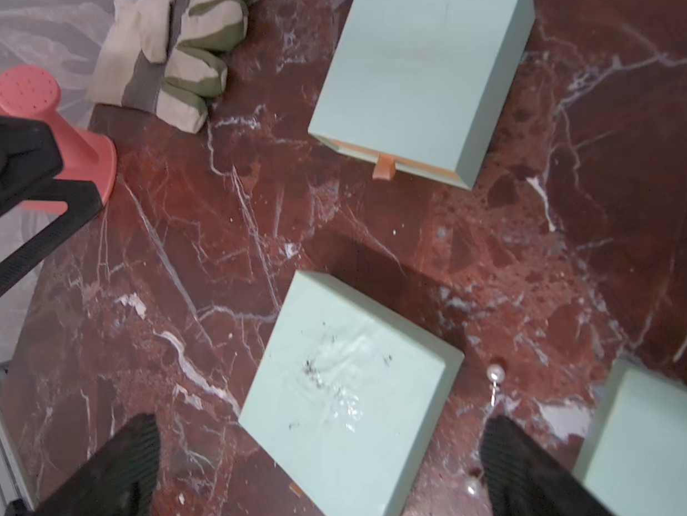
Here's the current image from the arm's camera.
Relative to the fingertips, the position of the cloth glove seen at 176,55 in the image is higher.
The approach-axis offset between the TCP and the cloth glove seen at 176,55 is 0.327 m.
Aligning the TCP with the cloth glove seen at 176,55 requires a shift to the left.
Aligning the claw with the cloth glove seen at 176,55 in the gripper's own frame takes 0.138 m left and 0.056 m up.
